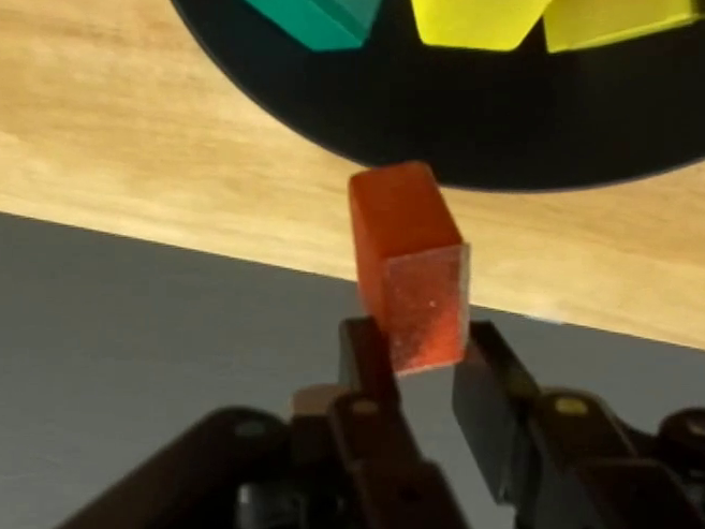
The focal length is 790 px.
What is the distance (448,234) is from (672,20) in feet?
0.344

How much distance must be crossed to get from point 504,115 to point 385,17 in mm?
47

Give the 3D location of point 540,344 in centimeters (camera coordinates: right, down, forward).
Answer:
(10.3, 4.5, 44.2)

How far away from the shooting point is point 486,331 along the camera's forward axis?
16.3cm

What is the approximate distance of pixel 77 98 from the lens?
0.336 m

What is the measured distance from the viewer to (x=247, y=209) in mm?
387

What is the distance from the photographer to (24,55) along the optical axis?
12.49 inches

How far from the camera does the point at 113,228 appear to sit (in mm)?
418

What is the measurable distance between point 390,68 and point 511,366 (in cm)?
13.1

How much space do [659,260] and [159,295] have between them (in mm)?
274

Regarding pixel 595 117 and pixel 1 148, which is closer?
pixel 595 117

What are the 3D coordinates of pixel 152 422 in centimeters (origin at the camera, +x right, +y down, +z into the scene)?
(-11.8, 9.3, 45.4)

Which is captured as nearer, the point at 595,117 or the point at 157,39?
the point at 595,117

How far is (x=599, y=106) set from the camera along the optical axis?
241 millimetres

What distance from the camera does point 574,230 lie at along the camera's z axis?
366mm

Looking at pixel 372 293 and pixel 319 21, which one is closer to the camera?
pixel 372 293

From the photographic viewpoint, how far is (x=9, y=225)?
0.452 meters
